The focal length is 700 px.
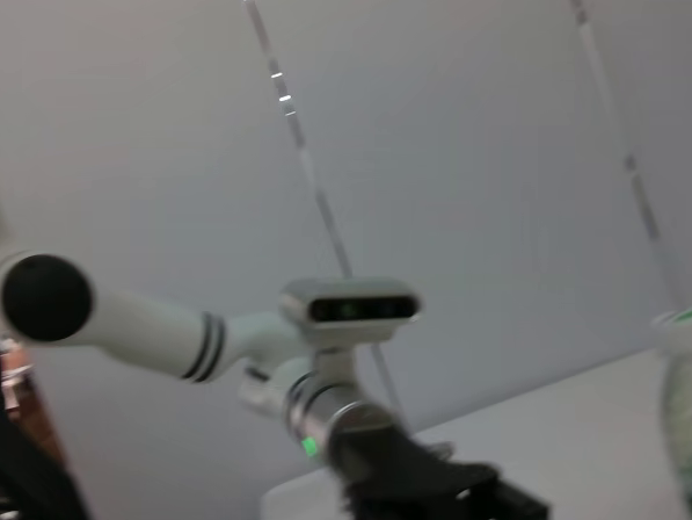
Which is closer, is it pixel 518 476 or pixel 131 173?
pixel 518 476

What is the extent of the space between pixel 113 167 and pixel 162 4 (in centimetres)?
20.5

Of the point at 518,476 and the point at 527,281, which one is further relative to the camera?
the point at 527,281

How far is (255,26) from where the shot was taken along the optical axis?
2.836 feet

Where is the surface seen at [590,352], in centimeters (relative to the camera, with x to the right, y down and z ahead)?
(32.7, 12.3, 93.7)

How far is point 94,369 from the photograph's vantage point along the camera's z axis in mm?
859

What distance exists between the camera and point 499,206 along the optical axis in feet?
2.992

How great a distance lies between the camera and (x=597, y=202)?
0.928 metres

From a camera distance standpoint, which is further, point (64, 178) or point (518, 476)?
point (64, 178)

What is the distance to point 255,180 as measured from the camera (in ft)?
2.860

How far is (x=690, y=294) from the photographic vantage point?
0.878 m

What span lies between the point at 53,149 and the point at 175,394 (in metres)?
0.326

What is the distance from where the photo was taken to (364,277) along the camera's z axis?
894 mm

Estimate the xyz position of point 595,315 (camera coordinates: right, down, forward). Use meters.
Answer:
(0.333, 0.074, 0.936)

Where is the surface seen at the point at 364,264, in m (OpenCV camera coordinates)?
(0.024, 0.005, 0.893)

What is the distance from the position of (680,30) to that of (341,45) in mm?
397

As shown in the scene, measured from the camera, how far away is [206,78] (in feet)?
2.821

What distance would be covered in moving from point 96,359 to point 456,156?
51.1 centimetres

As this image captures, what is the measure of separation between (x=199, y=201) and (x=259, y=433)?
299 mm

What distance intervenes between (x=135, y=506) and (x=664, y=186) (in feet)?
2.482

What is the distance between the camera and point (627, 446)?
67.6 cm
